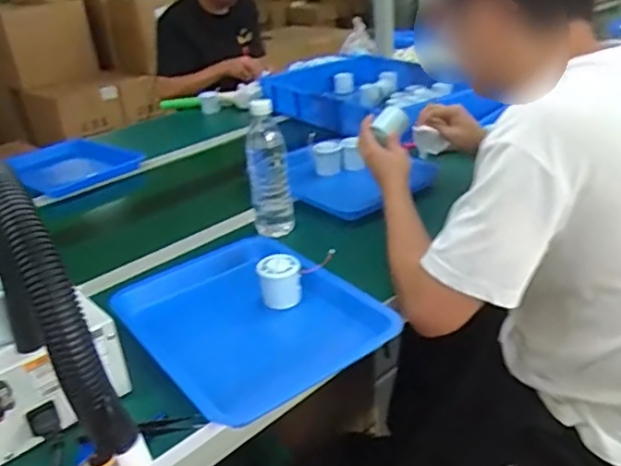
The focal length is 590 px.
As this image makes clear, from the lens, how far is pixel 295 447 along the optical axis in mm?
1381

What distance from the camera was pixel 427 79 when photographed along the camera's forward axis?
5.824 ft

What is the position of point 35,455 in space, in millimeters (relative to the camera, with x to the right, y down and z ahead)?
(-281, 227, 602)

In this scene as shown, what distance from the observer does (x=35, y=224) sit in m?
1.16

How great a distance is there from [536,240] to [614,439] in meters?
0.32

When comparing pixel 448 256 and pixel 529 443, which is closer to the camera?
pixel 448 256

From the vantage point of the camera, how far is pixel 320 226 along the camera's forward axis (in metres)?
1.03

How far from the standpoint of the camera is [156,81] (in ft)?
8.18

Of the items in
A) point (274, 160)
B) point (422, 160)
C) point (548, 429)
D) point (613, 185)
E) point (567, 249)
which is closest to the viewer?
point (613, 185)

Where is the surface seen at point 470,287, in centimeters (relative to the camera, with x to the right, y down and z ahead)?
(19.1, 6.4, 70.0)

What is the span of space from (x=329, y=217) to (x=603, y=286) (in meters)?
0.45

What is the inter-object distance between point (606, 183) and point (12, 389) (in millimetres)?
655

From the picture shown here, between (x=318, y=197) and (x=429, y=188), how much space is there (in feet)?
0.82

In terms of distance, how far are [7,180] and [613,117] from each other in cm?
119.5

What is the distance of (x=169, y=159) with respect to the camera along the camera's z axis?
4.582 feet

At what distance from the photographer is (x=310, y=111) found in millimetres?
1763

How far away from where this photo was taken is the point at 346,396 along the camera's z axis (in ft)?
4.74

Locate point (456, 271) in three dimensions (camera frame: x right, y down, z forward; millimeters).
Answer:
(174, 46, 705)

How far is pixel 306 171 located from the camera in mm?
1203

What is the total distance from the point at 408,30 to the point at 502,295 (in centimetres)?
143.2

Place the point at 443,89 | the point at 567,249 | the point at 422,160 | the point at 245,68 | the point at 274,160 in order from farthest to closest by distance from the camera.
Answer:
the point at 245,68 → the point at 443,89 → the point at 422,160 → the point at 274,160 → the point at 567,249

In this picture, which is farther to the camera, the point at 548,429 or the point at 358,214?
the point at 358,214

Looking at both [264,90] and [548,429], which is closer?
[548,429]
